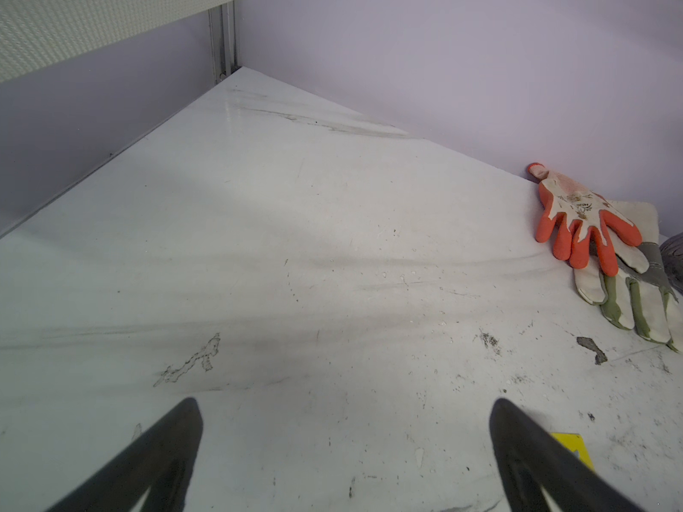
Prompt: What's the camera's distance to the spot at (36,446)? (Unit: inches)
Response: 6.5 inches

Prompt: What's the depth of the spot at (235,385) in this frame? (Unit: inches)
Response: 8.0 inches

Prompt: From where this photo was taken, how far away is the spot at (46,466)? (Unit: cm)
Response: 16.2 centimetres

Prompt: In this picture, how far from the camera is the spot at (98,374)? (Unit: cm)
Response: 19.1 centimetres

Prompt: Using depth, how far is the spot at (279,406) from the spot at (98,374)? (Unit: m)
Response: 0.117 metres

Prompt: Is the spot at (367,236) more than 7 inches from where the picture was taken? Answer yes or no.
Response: Yes

